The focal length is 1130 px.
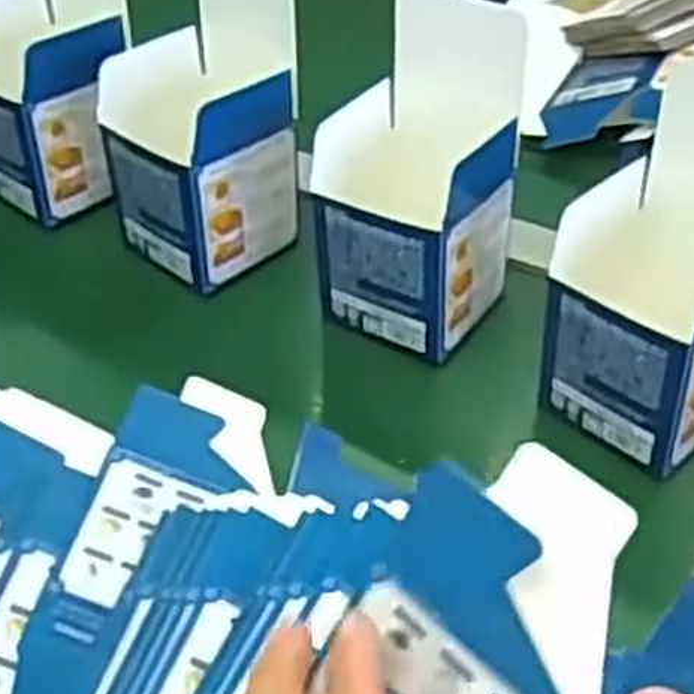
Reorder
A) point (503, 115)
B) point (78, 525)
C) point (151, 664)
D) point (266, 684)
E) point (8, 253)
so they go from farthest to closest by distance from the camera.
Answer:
point (8, 253), point (503, 115), point (78, 525), point (151, 664), point (266, 684)

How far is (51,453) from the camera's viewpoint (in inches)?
19.85

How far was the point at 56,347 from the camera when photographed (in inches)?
29.74

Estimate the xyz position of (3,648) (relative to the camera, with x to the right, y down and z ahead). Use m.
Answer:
(-0.126, 0.111, 0.439)

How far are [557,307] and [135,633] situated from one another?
255 millimetres

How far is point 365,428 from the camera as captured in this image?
0.71 m

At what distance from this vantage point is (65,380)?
758 millimetres

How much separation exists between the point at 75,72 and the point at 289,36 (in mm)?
145

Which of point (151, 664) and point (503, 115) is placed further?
point (503, 115)

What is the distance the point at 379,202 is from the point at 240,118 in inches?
3.98

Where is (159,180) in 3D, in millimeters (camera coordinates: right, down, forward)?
(-109, -97, 659)

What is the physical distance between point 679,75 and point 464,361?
23.1 cm

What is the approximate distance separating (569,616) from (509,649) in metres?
0.02

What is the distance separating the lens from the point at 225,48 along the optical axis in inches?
27.06

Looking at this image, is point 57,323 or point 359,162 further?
point 57,323

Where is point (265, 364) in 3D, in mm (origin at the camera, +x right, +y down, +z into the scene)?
(-56, 11, 788)

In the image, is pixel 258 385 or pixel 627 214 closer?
pixel 627 214

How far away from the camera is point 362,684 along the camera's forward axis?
1.055ft

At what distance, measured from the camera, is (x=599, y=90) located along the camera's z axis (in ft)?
2.63

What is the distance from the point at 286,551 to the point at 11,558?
0.11 meters

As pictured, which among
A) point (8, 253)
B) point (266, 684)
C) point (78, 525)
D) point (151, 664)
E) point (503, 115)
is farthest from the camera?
point (8, 253)

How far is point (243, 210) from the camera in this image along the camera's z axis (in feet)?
2.21

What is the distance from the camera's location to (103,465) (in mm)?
499
